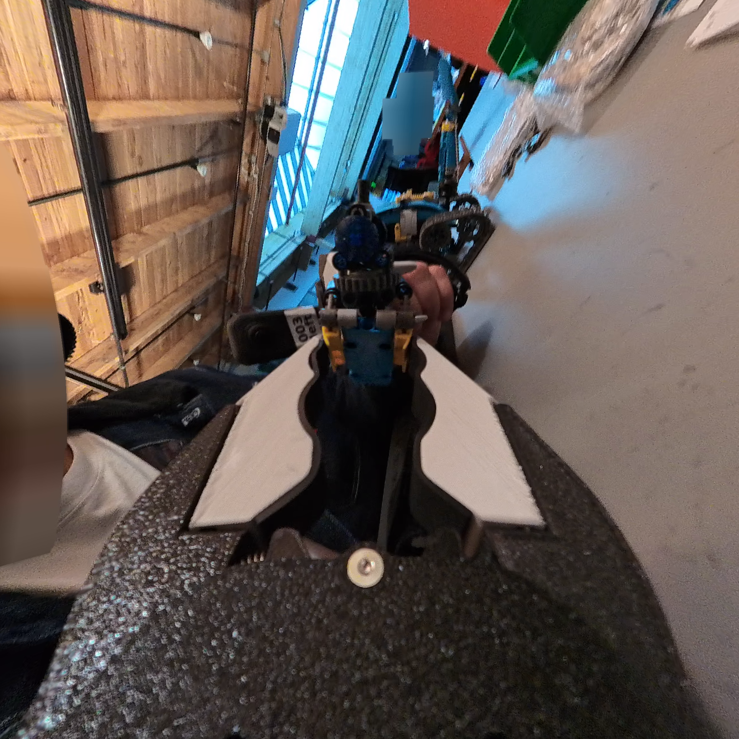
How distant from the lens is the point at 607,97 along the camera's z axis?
27.4 cm

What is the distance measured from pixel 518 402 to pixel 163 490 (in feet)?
0.660

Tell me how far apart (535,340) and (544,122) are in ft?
1.007

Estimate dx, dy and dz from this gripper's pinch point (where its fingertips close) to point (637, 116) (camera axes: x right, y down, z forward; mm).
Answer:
(192, -166, 69)

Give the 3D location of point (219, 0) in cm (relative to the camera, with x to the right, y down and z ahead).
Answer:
(-152.5, -375.3, 315.4)

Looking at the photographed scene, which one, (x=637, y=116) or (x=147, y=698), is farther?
(x=637, y=116)

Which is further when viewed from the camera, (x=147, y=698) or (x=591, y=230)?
(x=591, y=230)

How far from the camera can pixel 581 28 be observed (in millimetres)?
267

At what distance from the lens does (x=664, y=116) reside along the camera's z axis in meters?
0.195

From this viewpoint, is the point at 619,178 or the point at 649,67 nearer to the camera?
the point at 619,178

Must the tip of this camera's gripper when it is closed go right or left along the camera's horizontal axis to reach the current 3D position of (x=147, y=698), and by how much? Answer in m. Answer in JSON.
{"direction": "left", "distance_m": 0.027}

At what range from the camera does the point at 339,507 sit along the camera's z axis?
13.31 inches

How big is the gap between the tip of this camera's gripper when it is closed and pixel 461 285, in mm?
153

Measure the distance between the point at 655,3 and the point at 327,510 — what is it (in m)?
0.514

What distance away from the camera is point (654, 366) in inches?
5.24

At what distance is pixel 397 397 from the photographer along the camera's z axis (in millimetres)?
377

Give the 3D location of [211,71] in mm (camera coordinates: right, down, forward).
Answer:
(-1762, -3333, 3467)

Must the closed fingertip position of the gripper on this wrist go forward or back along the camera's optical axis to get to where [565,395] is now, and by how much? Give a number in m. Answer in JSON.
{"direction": "forward", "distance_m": 0.020}

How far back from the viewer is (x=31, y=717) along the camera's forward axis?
0.040m

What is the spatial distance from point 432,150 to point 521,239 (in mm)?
2981

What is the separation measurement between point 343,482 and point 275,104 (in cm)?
504.3

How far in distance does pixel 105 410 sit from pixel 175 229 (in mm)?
4368

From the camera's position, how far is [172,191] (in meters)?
3.737

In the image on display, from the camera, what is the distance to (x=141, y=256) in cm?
337.2

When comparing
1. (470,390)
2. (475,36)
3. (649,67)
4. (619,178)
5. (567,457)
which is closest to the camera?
(470,390)

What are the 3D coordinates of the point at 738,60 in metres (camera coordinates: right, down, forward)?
(0.191, -0.160, 0.161)

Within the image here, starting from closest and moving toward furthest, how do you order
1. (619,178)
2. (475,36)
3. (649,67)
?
1. (619,178)
2. (649,67)
3. (475,36)
